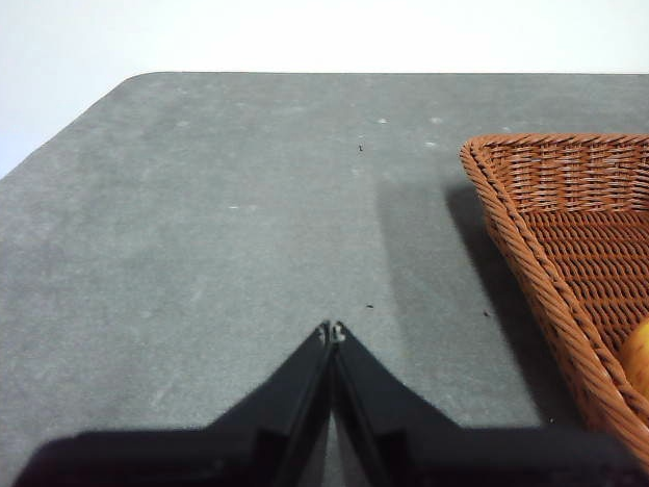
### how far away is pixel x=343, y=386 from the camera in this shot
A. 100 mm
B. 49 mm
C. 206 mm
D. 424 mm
A

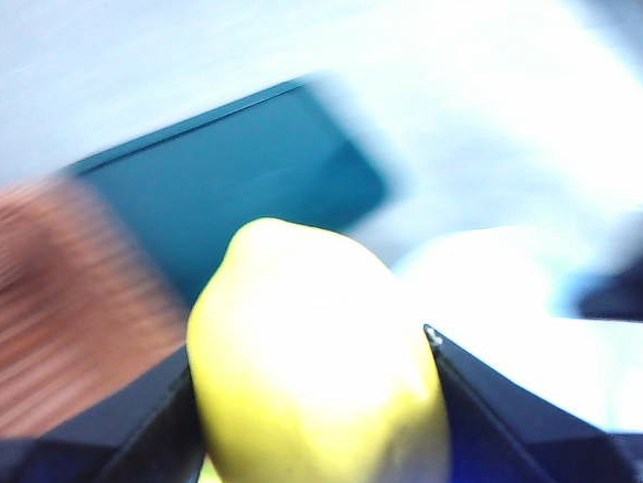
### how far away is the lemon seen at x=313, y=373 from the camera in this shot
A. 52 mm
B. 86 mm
B

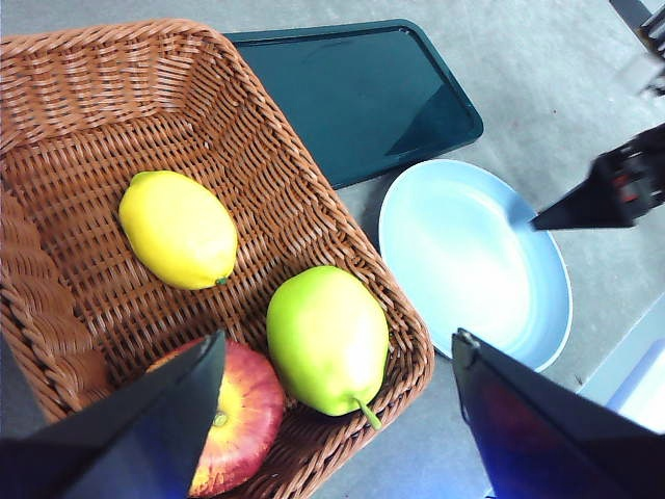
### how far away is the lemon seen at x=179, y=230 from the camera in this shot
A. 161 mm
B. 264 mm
B

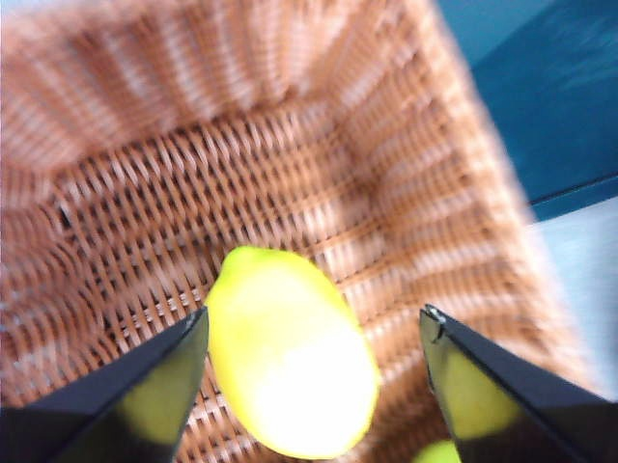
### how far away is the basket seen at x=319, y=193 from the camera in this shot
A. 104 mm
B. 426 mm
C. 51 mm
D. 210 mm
D

